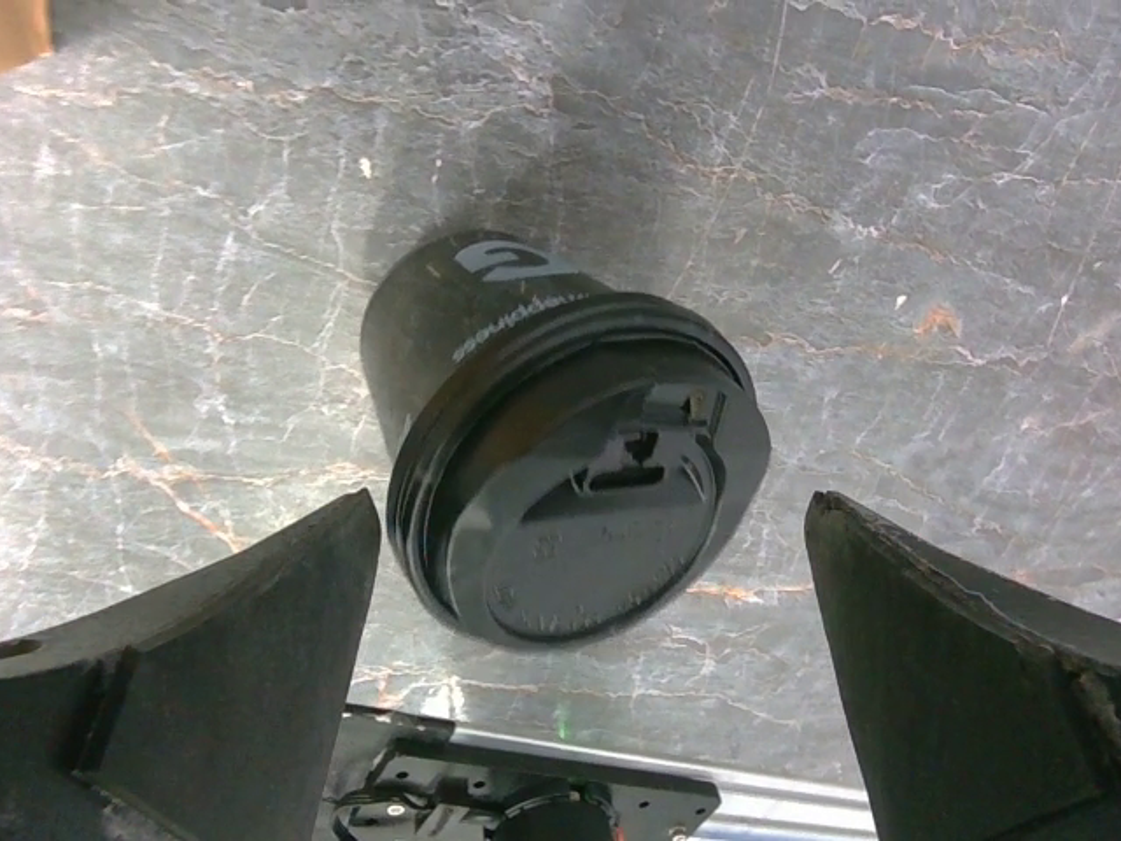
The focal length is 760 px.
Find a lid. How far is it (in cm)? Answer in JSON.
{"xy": [584, 508], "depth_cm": 15.1}
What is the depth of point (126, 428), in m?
0.244
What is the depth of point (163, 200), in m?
0.209
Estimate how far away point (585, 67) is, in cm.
21.3
